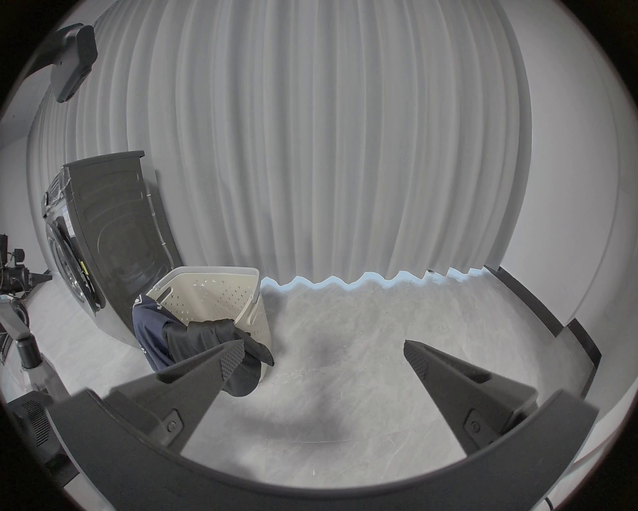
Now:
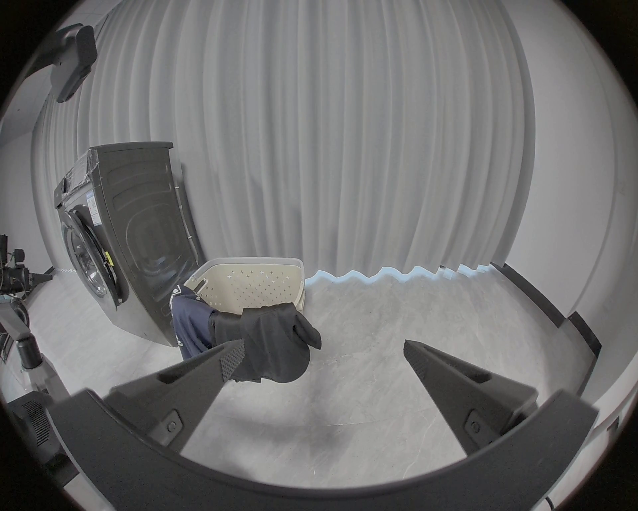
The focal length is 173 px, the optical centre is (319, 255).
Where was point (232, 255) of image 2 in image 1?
[209, 260]
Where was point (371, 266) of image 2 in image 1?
[350, 272]
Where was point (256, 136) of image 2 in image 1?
[224, 139]
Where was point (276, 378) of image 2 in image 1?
[230, 391]
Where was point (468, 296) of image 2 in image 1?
[457, 303]
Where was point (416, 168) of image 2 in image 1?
[396, 166]
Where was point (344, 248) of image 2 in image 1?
[320, 253]
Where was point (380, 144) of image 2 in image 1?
[354, 140]
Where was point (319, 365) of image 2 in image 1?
[283, 379]
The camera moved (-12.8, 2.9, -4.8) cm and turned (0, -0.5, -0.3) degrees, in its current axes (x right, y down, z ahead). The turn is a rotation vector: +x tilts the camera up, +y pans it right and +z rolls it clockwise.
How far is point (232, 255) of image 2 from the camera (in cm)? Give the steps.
In image 1: (209, 260)
Lens distortion: too large to triangulate
Estimated depth ≈ 102.5 cm
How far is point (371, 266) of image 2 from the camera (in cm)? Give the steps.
In image 1: (350, 272)
Lens distortion: small
With the camera's turn undone = (350, 272) rotated by (0, 0.5, 0.3) degrees = (351, 272)
Shift in x = 351 - 371 = -20 px
Pixels from centre = 351 - 319 = 32 px
Depth = (focal length × move right - pixels from centre × move ahead) / shift = (173 × (-12.8) - 32 × (-4.8)) / (-20) = (-2214.4 - (-153.6)) / (-20) = -2060.8 / (-20) = 103.0 cm
